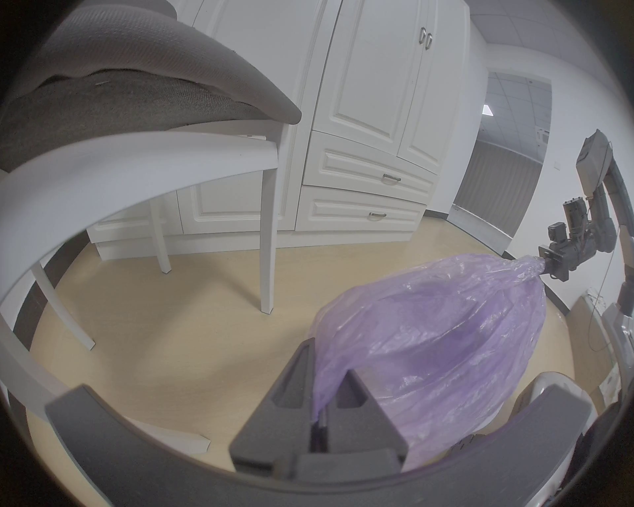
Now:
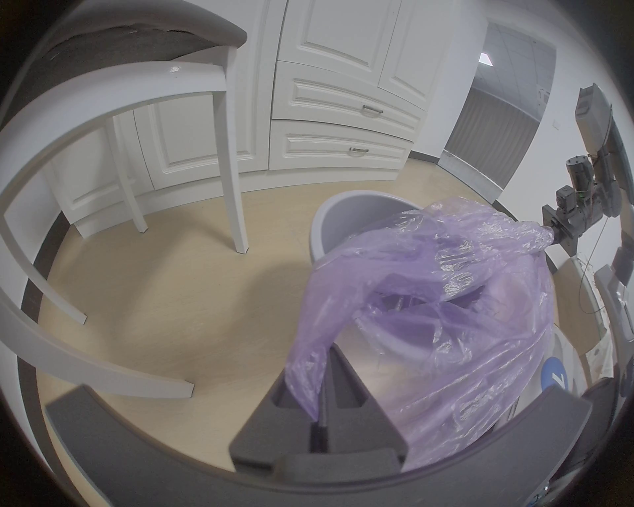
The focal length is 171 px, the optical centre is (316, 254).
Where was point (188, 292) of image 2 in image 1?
[210, 346]
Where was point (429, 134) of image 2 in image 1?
[439, 193]
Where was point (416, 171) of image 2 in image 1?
[427, 228]
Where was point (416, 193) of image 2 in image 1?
[430, 253]
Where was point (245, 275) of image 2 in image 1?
[269, 336]
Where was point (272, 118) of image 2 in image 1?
[303, 184]
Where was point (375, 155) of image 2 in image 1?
[391, 219]
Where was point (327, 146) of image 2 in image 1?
[349, 211]
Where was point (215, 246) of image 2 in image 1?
[240, 302]
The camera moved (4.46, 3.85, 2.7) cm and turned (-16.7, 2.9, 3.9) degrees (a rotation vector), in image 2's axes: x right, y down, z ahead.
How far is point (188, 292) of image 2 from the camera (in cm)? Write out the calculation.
Match in image 1: (210, 346)
Lens distortion: too large to triangulate
Depth ≈ 32.0 cm
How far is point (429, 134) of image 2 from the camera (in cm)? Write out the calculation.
Match in image 1: (439, 193)
Lens distortion: too large to triangulate
Depth ≈ 147.9 cm
